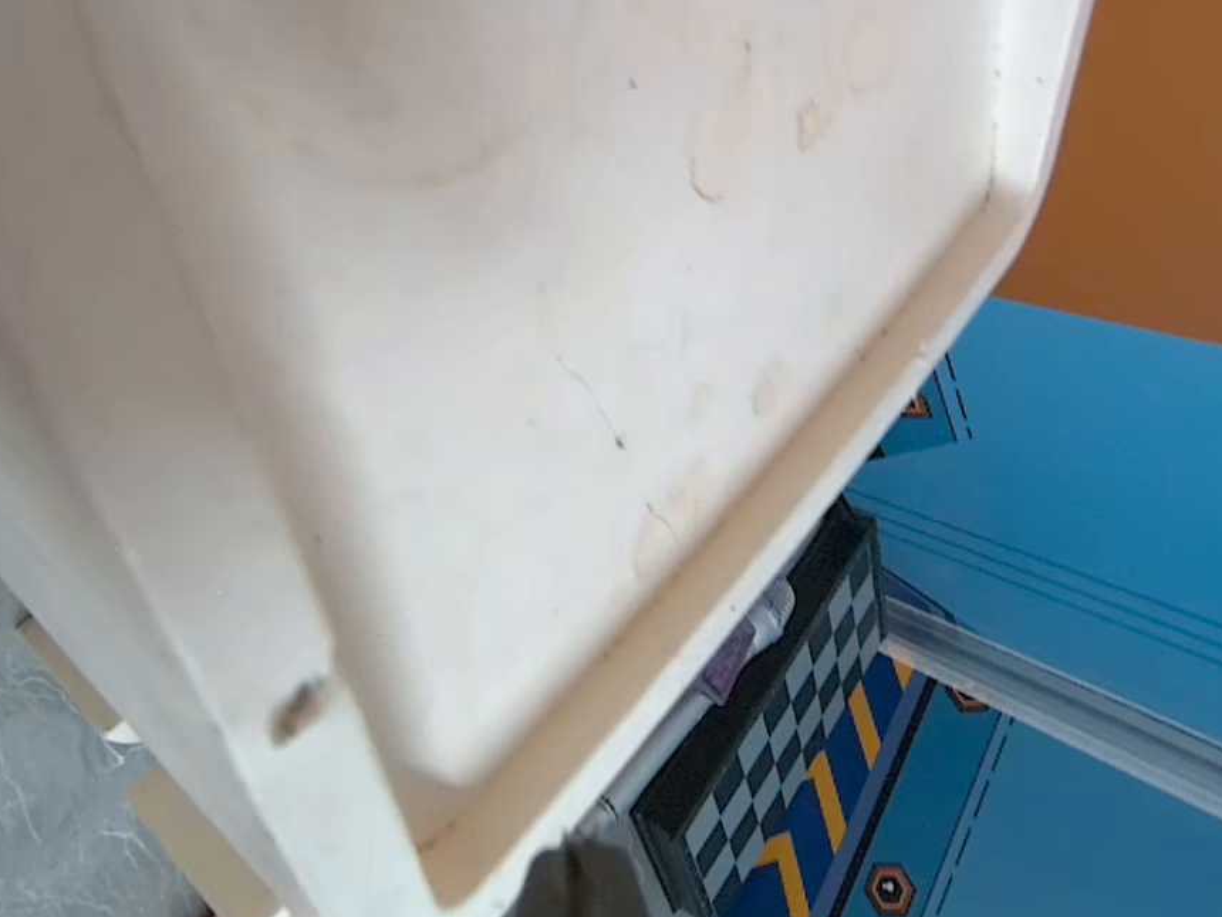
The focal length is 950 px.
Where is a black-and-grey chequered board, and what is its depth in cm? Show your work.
Location: (743, 808)
Opposite edges: (701, 880), (878, 592)
Size in pixels = √((878 - 701)² + (880 - 592)²) = 338 px
True size ≈ 29.9 cm
Distance from the camera = focal length · true size / size in pixels = 950 · 29.9 / 338 = 84.0 cm
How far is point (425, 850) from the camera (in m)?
0.156
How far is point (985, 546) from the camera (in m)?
0.761
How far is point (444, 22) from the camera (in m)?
0.118
